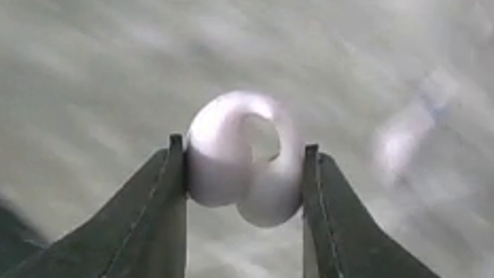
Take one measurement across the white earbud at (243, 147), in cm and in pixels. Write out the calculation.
Actual size: about 2.4 cm
Edge pixels: (243, 92), (243, 217)
Apparent size = 217 - 92 = 125 px
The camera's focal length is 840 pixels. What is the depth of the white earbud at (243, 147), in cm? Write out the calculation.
Depth = focal length * actual size / apparent size = 840 * 2.4 / 125 = 16.1 cm
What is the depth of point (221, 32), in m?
0.24
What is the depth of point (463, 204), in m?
0.22
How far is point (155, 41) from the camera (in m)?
0.26
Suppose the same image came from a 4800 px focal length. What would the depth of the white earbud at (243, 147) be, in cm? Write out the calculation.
Depth = focal length * actual size / apparent size = 4800 * 2.4 / 125 = 92.2 cm
